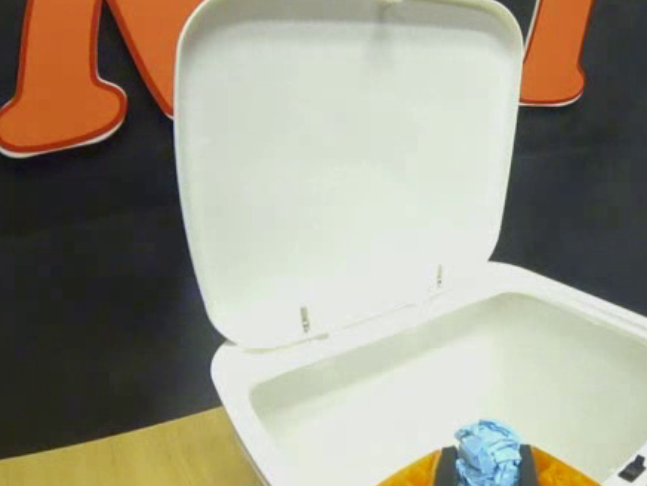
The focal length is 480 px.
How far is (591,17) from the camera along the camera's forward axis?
0.54 meters

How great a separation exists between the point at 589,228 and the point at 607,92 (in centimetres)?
27.0

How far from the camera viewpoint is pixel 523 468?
0.12m

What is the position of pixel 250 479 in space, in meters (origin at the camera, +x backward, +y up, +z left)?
(-0.441, -0.272, 0.096)

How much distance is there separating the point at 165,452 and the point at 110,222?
0.29 metres

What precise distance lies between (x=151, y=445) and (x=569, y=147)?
0.72 m

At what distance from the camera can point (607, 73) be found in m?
0.59

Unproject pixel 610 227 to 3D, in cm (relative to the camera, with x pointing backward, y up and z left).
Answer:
(-69.5, 3.2, -48.2)

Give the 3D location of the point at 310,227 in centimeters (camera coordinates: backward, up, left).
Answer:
(-26.8, 1.0, 0.8)

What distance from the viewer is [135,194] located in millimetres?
398

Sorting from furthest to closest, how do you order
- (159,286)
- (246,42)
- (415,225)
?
(159,286), (415,225), (246,42)

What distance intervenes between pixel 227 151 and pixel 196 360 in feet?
1.10

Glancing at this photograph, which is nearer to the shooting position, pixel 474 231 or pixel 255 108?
pixel 255 108

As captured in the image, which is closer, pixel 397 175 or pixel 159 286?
pixel 397 175

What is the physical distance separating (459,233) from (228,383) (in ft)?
0.64

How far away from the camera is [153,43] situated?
34.2cm

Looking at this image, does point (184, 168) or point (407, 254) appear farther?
point (407, 254)

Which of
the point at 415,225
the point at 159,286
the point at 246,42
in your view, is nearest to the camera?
the point at 246,42

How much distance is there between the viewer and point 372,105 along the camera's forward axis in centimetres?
25.9

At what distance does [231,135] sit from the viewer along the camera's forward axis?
8.99 inches

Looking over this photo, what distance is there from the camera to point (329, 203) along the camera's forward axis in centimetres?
26.9

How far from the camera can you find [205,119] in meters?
0.22

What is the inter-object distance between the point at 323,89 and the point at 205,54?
0.228ft
